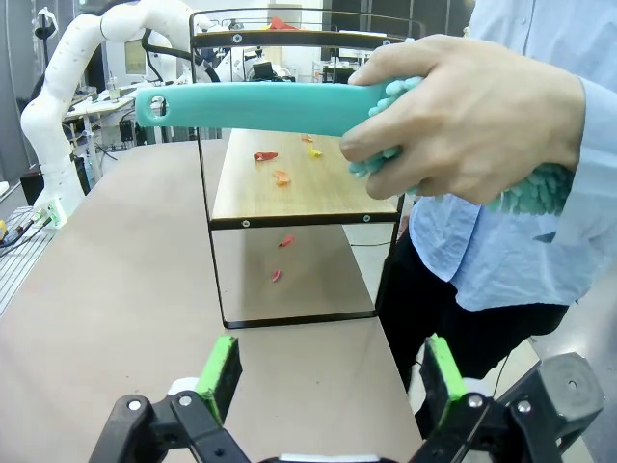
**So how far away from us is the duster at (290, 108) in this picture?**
About 7.2 in

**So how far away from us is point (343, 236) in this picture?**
About 23.3 in

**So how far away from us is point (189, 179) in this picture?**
About 34.8 in

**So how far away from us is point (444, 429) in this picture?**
About 3.1 in

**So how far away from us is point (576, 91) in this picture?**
About 5.0 in

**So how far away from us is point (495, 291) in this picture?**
About 15.5 in

